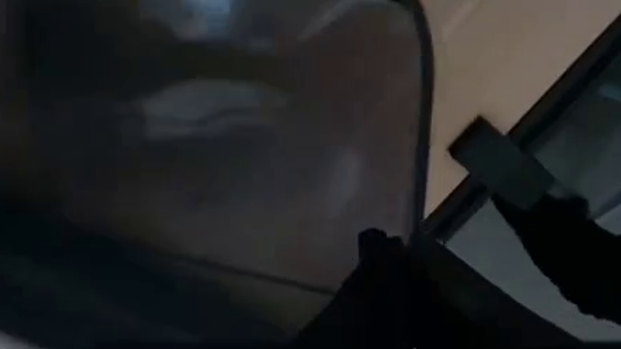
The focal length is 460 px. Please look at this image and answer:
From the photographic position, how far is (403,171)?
0.251 metres

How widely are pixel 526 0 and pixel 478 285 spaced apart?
0.622 feet

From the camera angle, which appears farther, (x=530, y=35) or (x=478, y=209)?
(x=478, y=209)

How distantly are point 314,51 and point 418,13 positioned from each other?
0.054 meters

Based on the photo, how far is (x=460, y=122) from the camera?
0.239m

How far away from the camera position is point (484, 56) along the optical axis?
22.4cm

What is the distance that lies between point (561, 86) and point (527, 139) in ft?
0.109

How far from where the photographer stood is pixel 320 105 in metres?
0.237

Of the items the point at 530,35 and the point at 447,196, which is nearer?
the point at 530,35

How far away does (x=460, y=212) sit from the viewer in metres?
0.263

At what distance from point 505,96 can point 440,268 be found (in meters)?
0.181

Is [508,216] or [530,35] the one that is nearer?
[530,35]

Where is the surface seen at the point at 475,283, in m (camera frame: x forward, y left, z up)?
(0.075, -0.029, -0.019)

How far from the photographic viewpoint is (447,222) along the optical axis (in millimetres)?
266

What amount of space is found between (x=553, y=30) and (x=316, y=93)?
0.413 feet

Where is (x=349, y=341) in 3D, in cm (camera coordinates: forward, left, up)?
(5.9, -0.5, -2.2)

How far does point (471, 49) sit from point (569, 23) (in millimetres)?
53

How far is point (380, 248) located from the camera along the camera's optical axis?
9.4 cm

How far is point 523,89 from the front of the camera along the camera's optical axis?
0.757 feet

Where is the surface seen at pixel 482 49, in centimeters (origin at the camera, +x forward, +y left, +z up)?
(22.2, -8.8, 6.4)

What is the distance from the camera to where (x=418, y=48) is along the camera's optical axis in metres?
0.223
